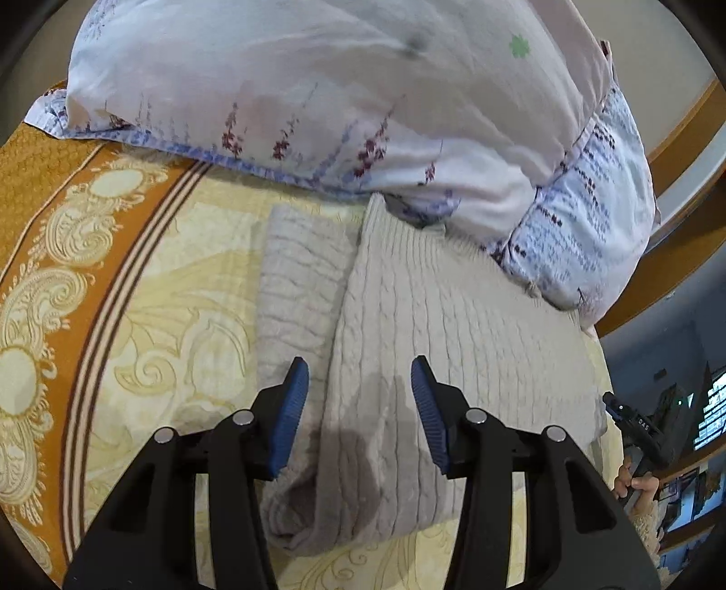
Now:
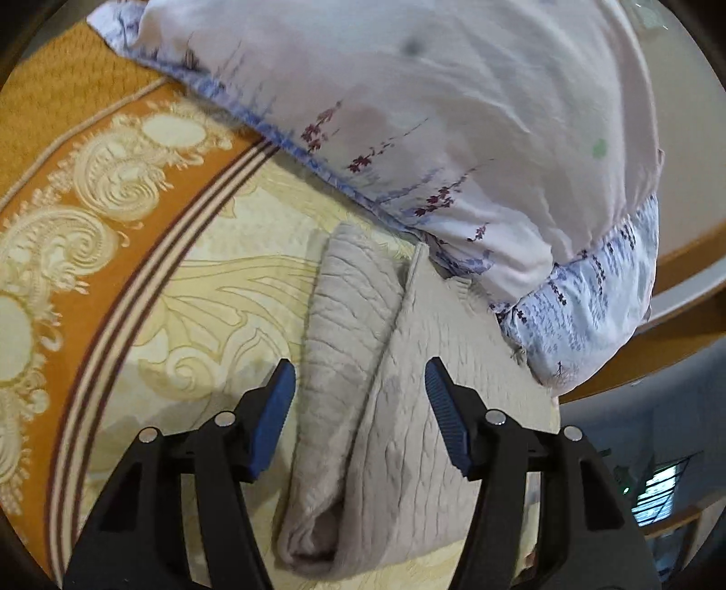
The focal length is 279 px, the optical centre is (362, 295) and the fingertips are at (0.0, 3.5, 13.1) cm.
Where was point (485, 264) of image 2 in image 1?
[450, 204]
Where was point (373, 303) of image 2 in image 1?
[316, 268]
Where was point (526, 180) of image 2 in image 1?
[452, 104]
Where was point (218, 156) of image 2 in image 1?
[157, 189]
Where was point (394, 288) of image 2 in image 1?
[342, 250]
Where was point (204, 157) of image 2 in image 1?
[145, 194]
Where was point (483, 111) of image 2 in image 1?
[367, 54]
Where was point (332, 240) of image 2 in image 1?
[268, 225]
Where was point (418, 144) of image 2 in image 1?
[319, 109]
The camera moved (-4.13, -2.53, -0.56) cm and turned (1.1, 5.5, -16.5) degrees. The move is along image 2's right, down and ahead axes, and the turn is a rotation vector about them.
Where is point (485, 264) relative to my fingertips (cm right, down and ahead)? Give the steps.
Same point in image 1: (450, 204)
Lens distortion: small
With the camera's turn undone = (450, 204) rotated by (-1.1, -5.5, 16.5) degrees = (442, 236)
Disparity in x = 442 - 485 = -43 px
Pixels from centre = 442 - 362 = 80 px
Depth = (focal length · move right - pixels from centre · move ahead) / disparity = (279 · (-4.13) - 80 · (-0.56)) / (-43) = (-1152.27 - (-44.8)) / (-43) = -1107.47 / (-43) = 25.8 cm
Right of the camera ≈ 12.3 cm
Down from the camera ≈ -3.1 cm
From the fingertips = (right, down, depth) - fingertips = (12.3, -3.1, 25.8) - (0.0, 3.5, 13.1) = (12.3, -6.6, 12.7) cm
Between the fingers? no
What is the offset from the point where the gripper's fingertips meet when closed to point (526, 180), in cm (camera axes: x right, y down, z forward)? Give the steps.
Same point in image 1: (452, 104)
Lens distortion: too large to triangulate
Depth by eye ≈ 18.0 cm
Right of the camera ≈ 13.1 cm
Down from the camera ≈ -9.2 cm
From the fingertips = (right, down, depth) - fingertips = (13.1, -9.2, 18.0) - (0.0, 3.5, 13.1) = (13.1, -12.7, 4.9) cm
Between the fingers? no
